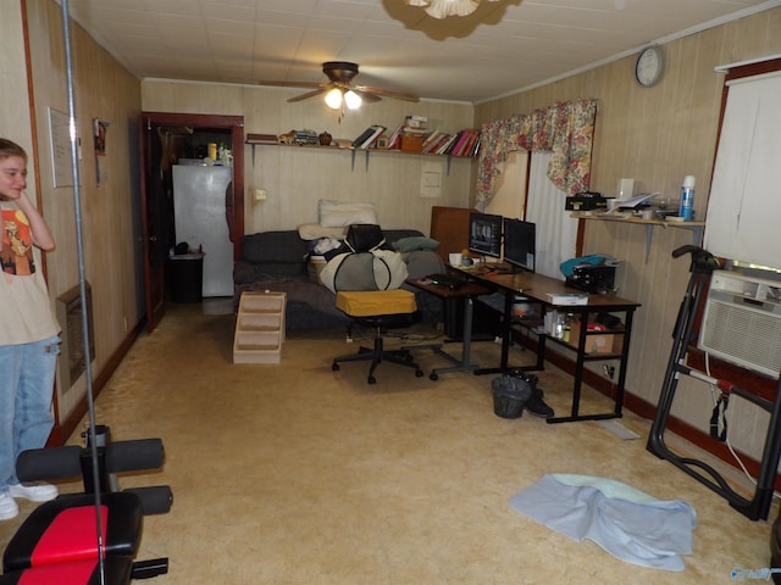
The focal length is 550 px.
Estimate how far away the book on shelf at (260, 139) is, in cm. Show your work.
Opposite edges: (245, 138), (278, 139)
Real size ~ 34.3 cm
Apparent size = sqrt((278 - 245)**2 + (139 - 138)**2) = 33 px
Distance from the camera = focal length * real size / apparent size = 550 * 34.3 / 33 = 571.7 cm
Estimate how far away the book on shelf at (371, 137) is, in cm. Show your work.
Opposite edges: (356, 148), (380, 125)
Real size ~ 36.5 cm
Apparent size = sqrt((380 - 356)**2 + (148 - 125)**2) = 33 px
Distance from the camera = focal length * real size / apparent size = 550 * 36.5 / 33 = 608.3 cm
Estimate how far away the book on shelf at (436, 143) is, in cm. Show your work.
Opposite edges: (425, 140), (453, 140)
Real size ~ 30.8 cm
Apparent size = 453 - 425 = 28 px
Distance from the camera = focal length * real size / apparent size = 550 * 30.8 / 28 = 605.0 cm
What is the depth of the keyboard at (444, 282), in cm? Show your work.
Opposite edges: (428, 276), (464, 285)
Real size ~ 28.7 cm
Apparent size = sqrt((464 - 428)**2 + (285 - 276)**2) = 37 px
Distance from the camera = focal length * real size / apparent size = 550 * 28.7 / 37 = 426.6 cm
